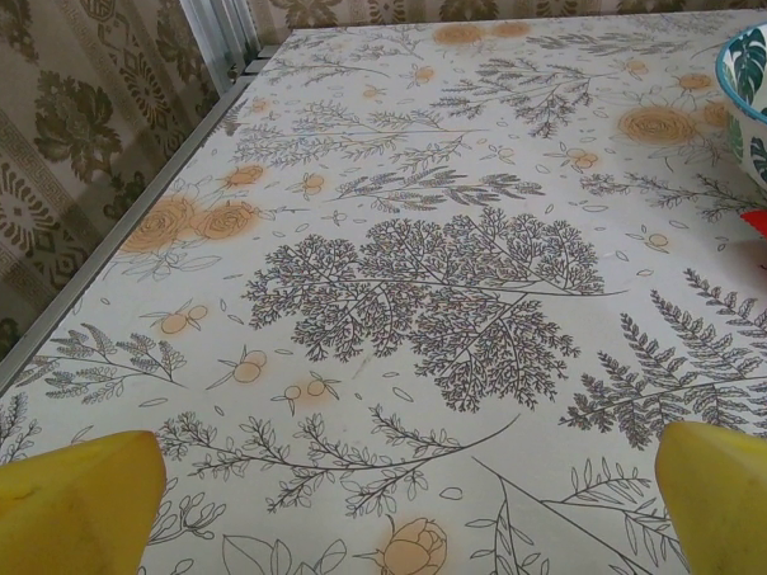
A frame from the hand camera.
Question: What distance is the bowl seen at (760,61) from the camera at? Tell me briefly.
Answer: From the lens, the bowl is about 8.8 in away.

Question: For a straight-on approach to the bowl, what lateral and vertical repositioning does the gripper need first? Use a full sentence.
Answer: The sideways and vertical offset from the gripper's axis to the bowl is 6.4 in right and 2.4 in up.

